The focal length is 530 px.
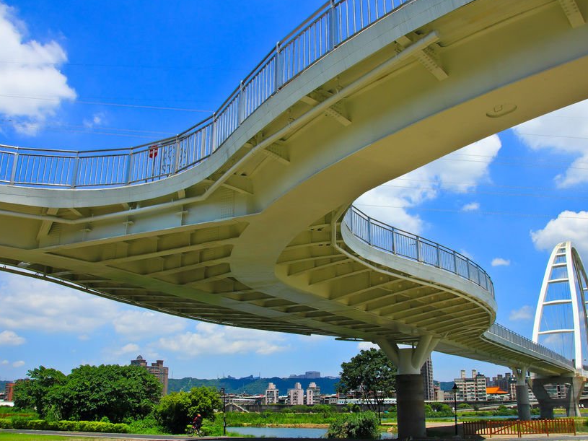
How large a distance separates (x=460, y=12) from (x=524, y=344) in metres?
48.4

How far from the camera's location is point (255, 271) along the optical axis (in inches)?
769

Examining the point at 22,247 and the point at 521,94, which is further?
the point at 22,247

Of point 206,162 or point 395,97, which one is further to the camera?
point 206,162

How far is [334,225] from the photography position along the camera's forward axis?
16.1 metres

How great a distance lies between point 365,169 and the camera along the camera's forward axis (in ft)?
37.3

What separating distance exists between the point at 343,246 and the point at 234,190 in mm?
5394

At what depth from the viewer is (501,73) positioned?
8427 millimetres

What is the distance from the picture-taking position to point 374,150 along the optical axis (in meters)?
10.5

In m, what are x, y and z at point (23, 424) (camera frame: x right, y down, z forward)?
(-20.74, 15.59, 41.42)

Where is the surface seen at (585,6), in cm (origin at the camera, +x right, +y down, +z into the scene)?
(424, -311, 766)

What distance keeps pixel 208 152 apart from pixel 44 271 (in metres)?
10.1

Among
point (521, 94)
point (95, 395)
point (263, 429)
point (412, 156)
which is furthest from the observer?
point (263, 429)

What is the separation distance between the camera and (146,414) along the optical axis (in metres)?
46.5

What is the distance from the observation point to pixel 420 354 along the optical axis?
124ft

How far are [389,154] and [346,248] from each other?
27.0 feet

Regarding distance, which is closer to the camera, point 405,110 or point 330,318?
point 405,110

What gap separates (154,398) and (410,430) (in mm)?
27126

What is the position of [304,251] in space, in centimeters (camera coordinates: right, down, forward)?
(38, 116, 2006)

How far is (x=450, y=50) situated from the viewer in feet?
29.8

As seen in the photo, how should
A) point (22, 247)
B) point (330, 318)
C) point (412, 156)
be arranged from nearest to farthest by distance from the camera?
point (412, 156) → point (22, 247) → point (330, 318)

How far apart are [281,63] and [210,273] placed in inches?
457

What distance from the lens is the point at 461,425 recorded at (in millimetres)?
46914
